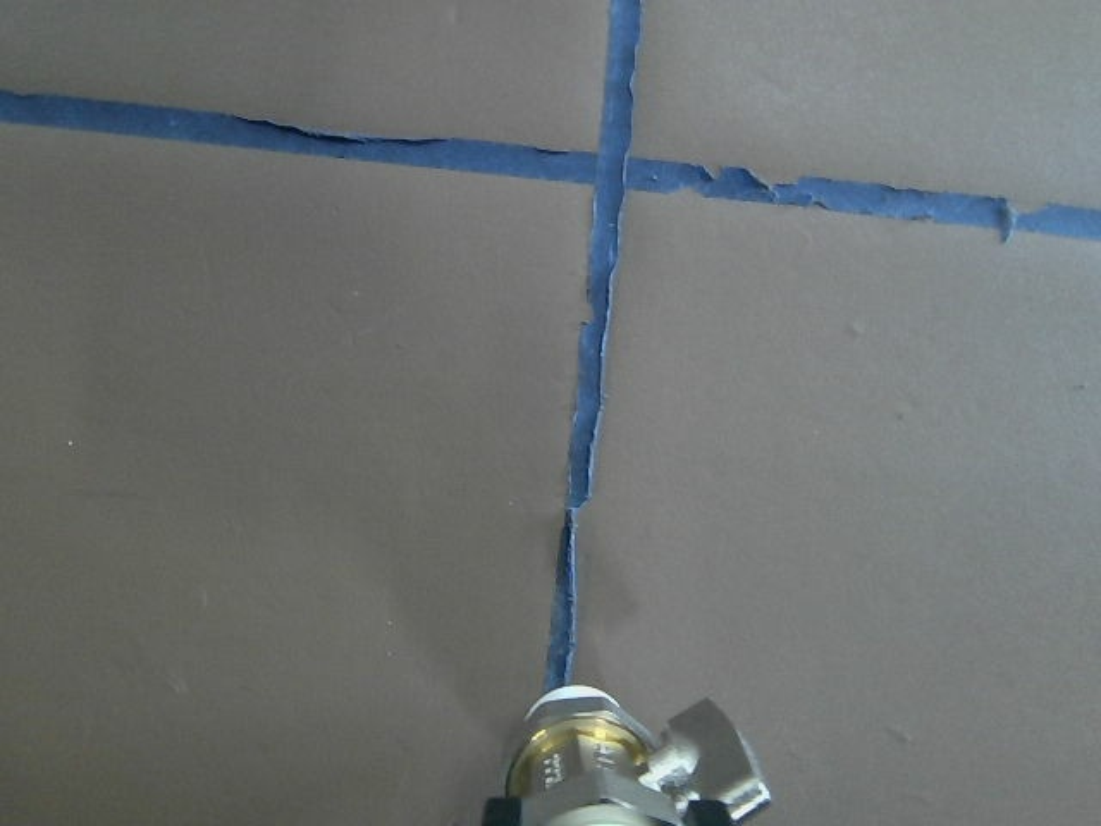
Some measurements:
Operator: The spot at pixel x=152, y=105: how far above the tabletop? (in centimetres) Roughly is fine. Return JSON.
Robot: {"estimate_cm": 0}
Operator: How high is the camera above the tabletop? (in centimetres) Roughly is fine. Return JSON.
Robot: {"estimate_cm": 25}
